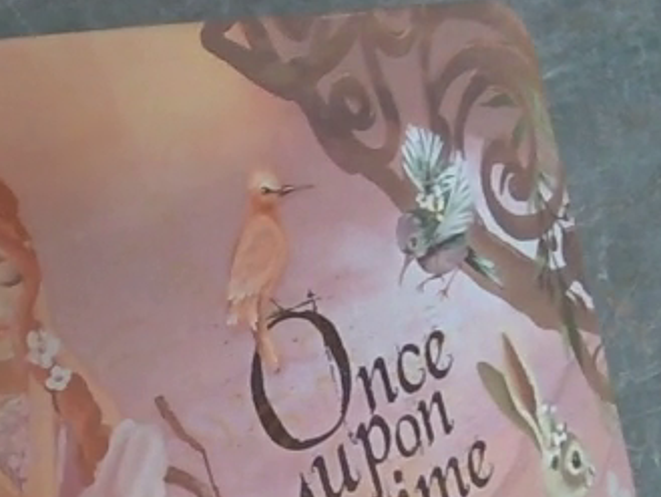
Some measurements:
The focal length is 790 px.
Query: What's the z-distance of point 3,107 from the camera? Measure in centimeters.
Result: 11.5
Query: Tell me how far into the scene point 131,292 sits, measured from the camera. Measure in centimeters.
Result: 12.7
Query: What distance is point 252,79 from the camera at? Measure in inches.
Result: 6.1
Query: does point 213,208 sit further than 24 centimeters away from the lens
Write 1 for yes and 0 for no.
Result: 0
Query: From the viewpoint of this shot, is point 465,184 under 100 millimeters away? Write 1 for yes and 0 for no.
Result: 0
